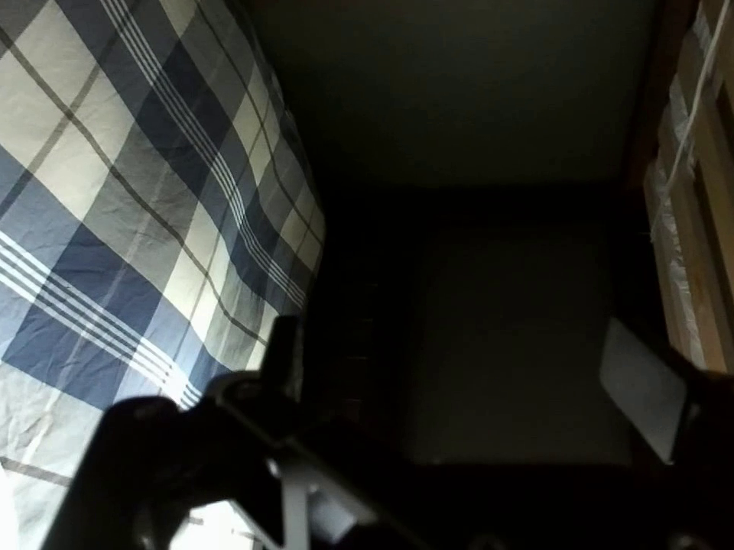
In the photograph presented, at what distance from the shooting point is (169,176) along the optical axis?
800mm

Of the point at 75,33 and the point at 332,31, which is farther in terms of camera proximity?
the point at 332,31

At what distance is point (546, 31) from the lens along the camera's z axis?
3.619 feet

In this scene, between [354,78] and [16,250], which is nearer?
[16,250]

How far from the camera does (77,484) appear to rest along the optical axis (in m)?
0.087

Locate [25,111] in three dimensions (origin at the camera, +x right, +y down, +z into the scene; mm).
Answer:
(-345, -166, 554)

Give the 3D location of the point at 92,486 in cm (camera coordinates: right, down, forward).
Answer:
(-4.3, 3.3, 8.6)

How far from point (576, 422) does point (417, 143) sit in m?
0.738

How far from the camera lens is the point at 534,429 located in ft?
4.120

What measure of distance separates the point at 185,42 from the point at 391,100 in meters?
0.538

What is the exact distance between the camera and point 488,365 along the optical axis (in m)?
1.337

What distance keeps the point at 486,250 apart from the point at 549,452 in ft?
1.691

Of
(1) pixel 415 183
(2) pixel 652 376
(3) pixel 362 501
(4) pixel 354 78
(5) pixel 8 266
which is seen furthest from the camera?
(1) pixel 415 183

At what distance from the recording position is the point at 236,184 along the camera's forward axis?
1018mm

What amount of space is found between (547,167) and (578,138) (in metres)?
0.114

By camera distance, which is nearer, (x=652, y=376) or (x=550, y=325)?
(x=652, y=376)

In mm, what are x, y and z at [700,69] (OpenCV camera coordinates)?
(572, -353, 991)

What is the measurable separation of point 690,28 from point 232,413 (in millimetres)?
1205

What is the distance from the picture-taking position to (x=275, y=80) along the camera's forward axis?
1169 millimetres

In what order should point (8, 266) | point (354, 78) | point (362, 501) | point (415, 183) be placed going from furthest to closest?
point (415, 183), point (354, 78), point (8, 266), point (362, 501)

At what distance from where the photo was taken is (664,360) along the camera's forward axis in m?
0.135

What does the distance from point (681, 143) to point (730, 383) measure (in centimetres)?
111.2

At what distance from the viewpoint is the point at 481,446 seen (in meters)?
1.259
